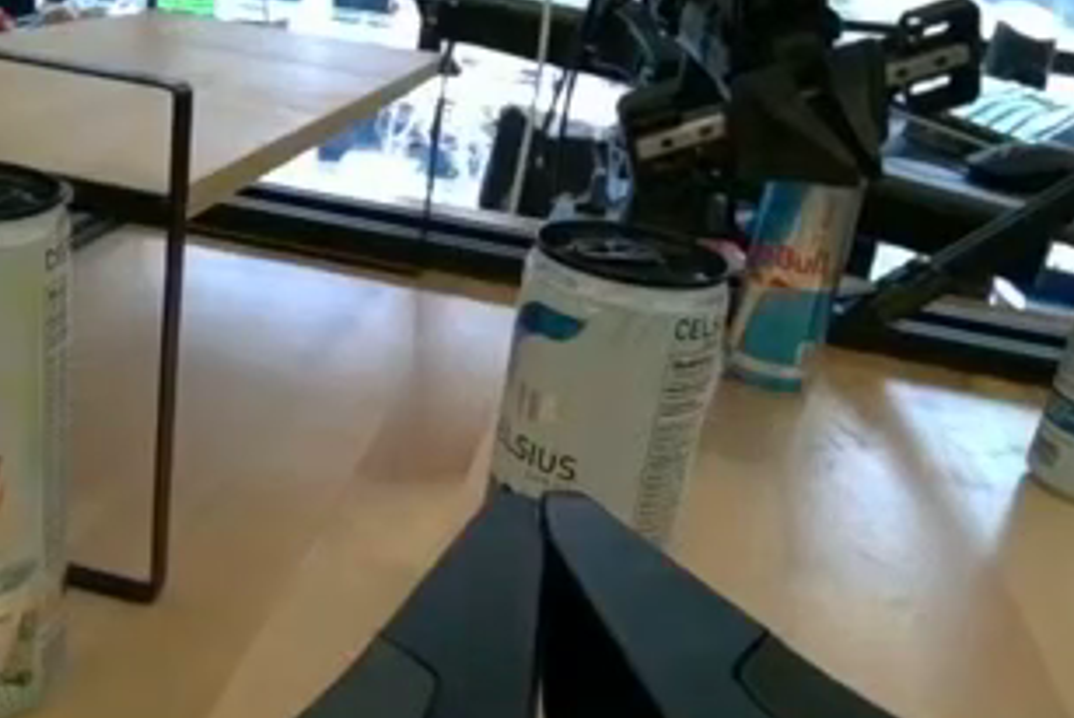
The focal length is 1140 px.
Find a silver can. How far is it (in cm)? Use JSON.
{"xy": [624, 292], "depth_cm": 30.0}
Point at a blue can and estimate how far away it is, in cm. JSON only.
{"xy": [809, 211], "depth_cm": 60.3}
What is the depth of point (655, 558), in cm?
8.8
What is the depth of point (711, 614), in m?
0.08
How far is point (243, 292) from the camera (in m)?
0.68
